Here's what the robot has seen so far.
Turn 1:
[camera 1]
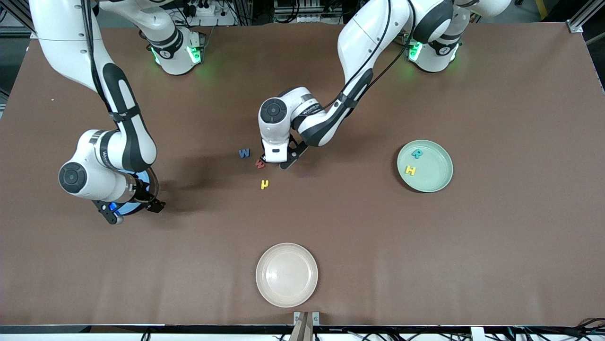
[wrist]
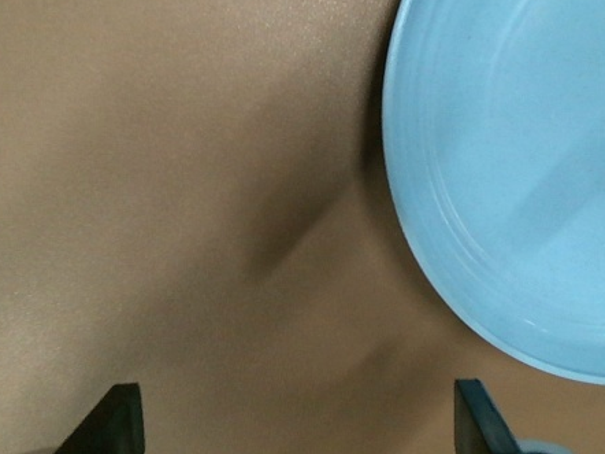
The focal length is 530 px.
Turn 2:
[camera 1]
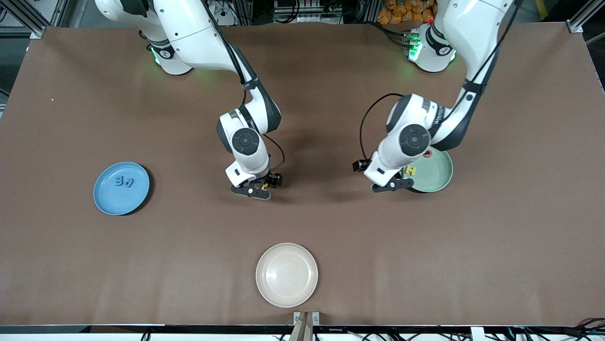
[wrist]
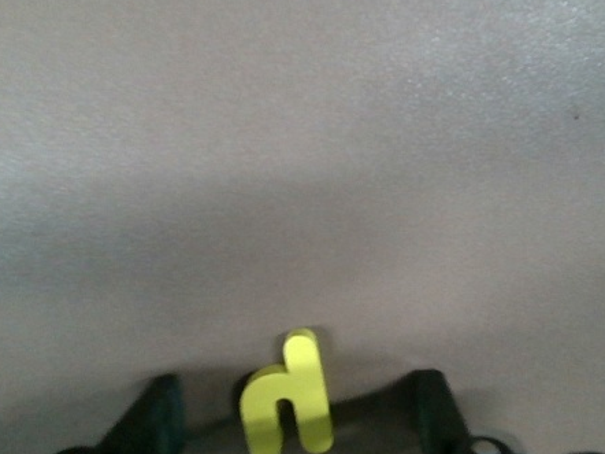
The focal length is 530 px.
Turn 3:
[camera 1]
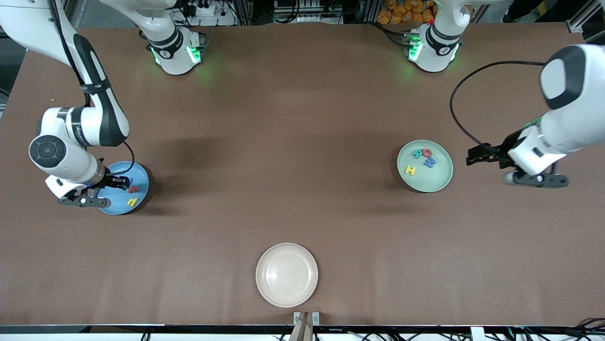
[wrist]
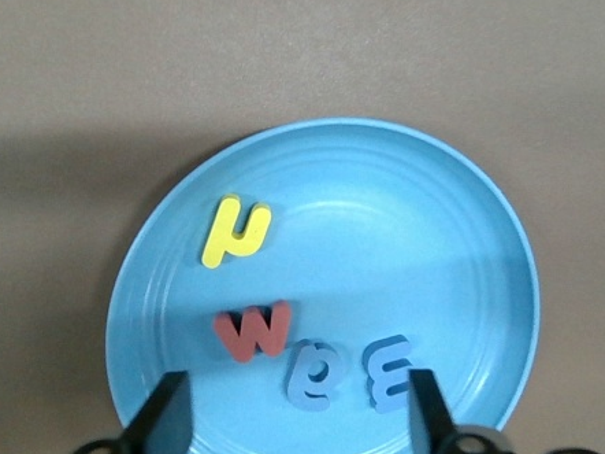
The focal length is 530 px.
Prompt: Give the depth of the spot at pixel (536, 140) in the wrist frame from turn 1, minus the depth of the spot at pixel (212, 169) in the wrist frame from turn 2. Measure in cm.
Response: 3.4 cm

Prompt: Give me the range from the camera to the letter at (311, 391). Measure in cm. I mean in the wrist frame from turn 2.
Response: 14.5 cm

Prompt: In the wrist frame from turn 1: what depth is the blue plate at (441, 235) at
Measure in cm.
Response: 17.8 cm

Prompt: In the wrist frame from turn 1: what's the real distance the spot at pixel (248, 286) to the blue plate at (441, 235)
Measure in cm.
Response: 7.2 cm

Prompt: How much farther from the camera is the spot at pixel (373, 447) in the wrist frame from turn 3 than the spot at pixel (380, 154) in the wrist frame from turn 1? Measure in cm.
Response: 9.1 cm

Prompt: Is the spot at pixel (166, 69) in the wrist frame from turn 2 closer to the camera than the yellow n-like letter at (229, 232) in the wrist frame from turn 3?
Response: yes

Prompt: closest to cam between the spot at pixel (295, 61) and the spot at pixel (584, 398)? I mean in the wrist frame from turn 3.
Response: the spot at pixel (295, 61)

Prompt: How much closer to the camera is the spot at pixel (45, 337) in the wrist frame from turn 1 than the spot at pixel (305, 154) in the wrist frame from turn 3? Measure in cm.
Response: 3.2 cm

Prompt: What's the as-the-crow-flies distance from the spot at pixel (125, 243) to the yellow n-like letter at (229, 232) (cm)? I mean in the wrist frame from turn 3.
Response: 4.7 cm

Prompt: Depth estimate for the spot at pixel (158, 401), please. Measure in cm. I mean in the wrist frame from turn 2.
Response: 14.3 cm

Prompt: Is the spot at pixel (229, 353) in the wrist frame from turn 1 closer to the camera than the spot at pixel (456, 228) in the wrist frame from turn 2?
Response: no

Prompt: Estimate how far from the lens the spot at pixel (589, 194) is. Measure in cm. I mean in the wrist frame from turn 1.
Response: 18.6 cm

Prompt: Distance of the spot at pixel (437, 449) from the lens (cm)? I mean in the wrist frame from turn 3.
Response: 11.6 cm

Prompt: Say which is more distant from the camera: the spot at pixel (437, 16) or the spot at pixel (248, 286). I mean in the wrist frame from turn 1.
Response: the spot at pixel (248, 286)

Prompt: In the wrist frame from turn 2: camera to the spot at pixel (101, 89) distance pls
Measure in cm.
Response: 14.4 cm

